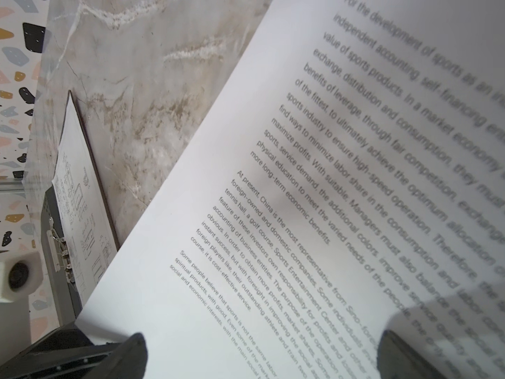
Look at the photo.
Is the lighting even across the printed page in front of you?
No, the page is dimmer and shadowed toward the lower right.
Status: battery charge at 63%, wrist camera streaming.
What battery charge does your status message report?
My status message reports a battery charge of 63%.
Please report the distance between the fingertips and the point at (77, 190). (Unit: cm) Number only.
37.7
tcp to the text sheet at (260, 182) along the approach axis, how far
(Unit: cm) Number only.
5.8
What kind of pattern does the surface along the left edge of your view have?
Multicoloured terrazzo-like speckles
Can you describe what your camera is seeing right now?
A white page of printed English text fills much of the view, lying on a worn, marbled surface, with a clipboard holding another sheet at the left and dark gripper parts along the bottom edge.
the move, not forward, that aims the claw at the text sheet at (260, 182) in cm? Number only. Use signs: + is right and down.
[0.0, -4.2]
